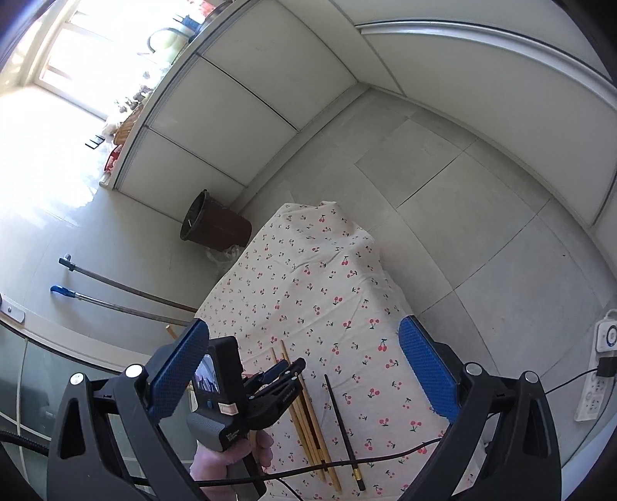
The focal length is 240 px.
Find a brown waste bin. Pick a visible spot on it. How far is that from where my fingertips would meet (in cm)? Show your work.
Where the fingertips would meet: pixel (306, 320), depth: about 12.9 cm
Brown waste bin: pixel (214, 227), depth: about 101.7 cm
Forward = object depth - fingertip depth = 101.7 - 12.9 = 88.8 cm
Right of the fingertips: about -40.7 cm
Down from the fingertips: about -16.0 cm
Total distance = sqrt(forward^2 + right^2 + down^2) = sqrt(88.8^2 + (-40.7)^2 + (-16.0)^2) = 99.0 cm
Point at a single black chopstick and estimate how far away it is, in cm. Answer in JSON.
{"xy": [341, 416], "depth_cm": 27.8}
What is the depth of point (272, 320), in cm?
43.6
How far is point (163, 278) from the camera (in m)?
0.942
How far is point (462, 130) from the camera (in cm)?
56.1
